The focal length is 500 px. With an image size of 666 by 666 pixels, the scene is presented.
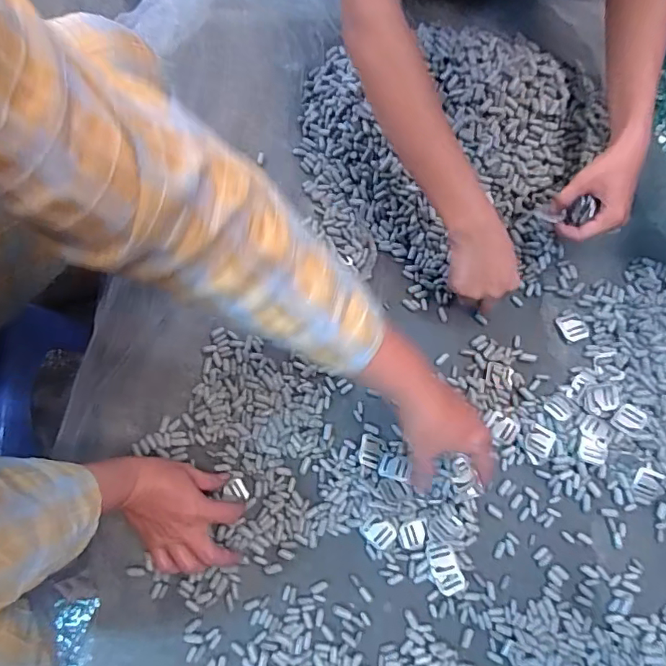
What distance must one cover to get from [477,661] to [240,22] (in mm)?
869

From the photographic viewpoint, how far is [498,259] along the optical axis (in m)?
0.54

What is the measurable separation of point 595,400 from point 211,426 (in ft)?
1.49

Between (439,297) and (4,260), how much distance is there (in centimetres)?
47.4

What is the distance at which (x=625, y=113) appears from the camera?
54.7 centimetres

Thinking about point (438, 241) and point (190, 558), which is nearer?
point (190, 558)

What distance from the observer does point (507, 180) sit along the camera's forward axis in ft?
2.08

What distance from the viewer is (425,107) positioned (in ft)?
1.65

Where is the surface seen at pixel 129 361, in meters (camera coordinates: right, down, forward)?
(-0.228, 0.032, 0.546)

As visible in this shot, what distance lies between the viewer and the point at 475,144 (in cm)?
64.1

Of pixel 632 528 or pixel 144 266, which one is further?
pixel 632 528

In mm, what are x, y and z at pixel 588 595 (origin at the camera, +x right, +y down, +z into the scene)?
(281, 290, 563)

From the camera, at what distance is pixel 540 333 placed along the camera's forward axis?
640mm

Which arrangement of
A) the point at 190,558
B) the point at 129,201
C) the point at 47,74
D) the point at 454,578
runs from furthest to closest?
the point at 454,578 > the point at 190,558 > the point at 129,201 > the point at 47,74

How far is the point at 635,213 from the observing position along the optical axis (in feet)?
2.12

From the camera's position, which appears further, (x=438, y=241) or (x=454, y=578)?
(x=438, y=241)

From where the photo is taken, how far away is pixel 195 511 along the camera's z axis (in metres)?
0.49

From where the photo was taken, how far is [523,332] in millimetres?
643

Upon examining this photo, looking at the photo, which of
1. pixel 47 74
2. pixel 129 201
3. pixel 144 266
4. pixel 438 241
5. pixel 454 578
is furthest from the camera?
pixel 438 241

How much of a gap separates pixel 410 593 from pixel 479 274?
0.36m

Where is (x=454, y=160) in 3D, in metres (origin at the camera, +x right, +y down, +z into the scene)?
(0.123, -0.176, 0.513)

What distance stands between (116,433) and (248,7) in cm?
60.5

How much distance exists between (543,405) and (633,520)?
0.16m
